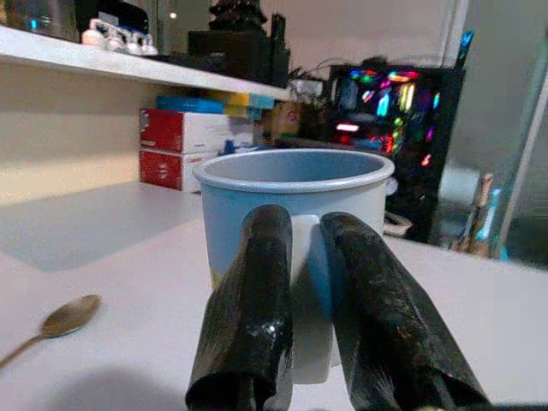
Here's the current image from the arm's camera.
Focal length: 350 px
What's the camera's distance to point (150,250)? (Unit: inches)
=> 19.3 inches
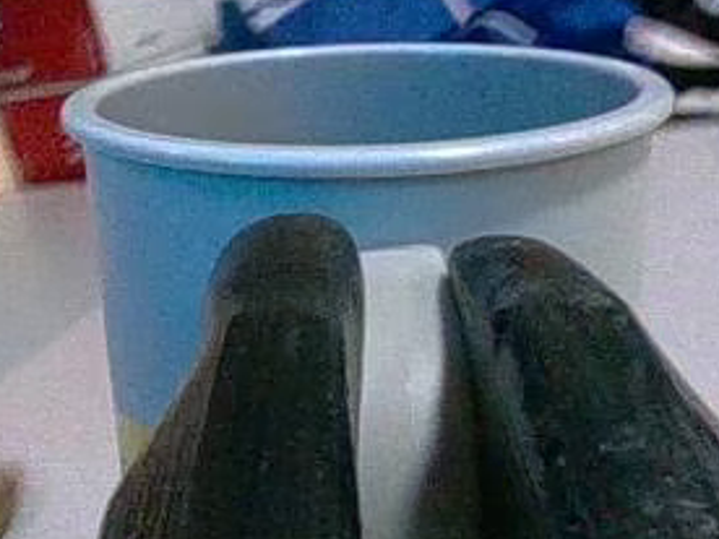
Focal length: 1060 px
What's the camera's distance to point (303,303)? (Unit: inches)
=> 3.0 inches
